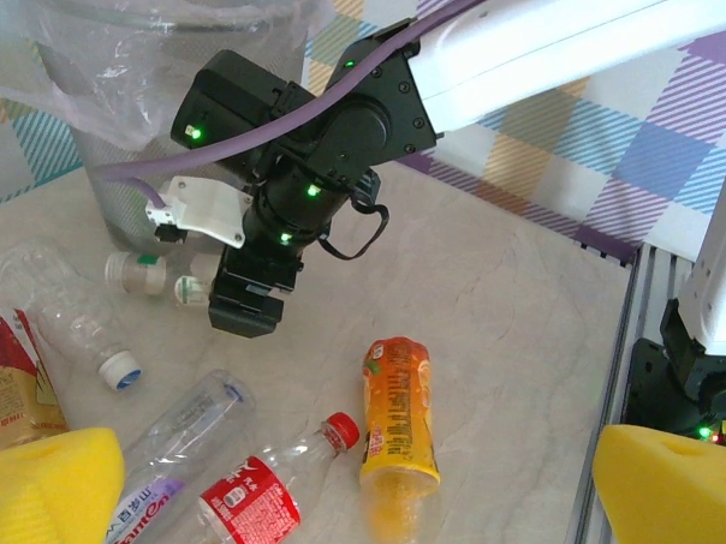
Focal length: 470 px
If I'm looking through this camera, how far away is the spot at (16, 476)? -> 2.7 in.
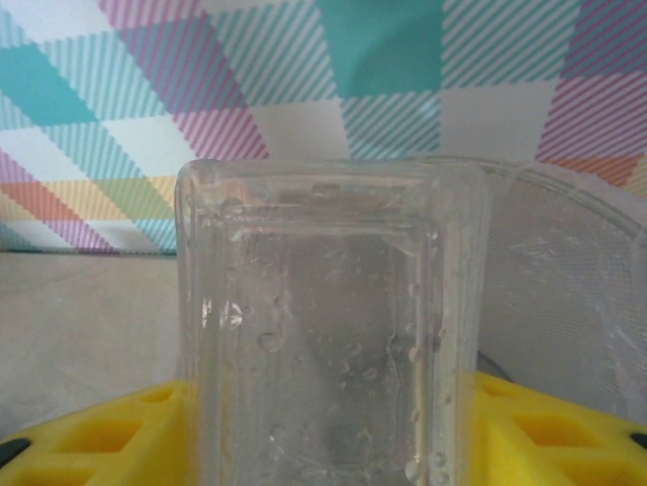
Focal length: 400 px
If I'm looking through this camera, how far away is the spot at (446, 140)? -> 14.6 in.
